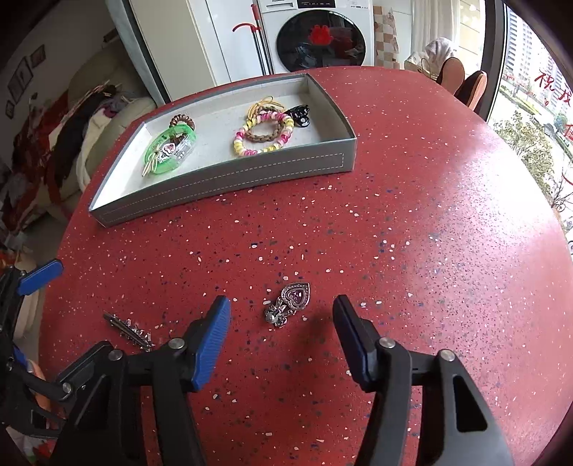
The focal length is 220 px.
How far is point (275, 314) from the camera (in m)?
0.125
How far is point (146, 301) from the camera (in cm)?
15.4
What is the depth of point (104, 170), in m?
0.309
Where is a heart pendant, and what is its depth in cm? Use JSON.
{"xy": [290, 303], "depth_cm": 13.2}
